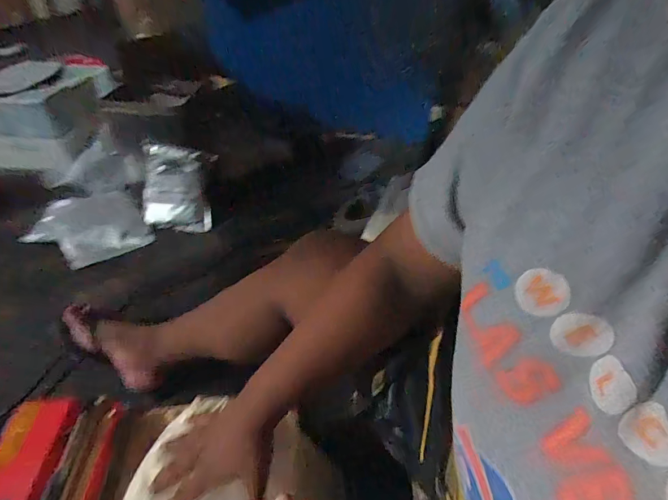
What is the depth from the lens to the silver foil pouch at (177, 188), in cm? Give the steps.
Edges: (178, 146), (178, 231)
True size across the view ≈ 25.2 cm
Apparent size = 231 - 146 = 85 px
Focal length ≈ 360 px
Depth = focal length * true size / apparent size = 360 * 25.2 / 85 = 106.7 cm
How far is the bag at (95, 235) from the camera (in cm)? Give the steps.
Edges: (19, 241), (136, 202)
True size across the view ≈ 34.8 cm
Apparent size = sqrt((136 - 19)^2 + (241 - 202)^2) = 123 px
Depth = focal length * true size / apparent size = 360 * 34.8 / 123 = 101.9 cm
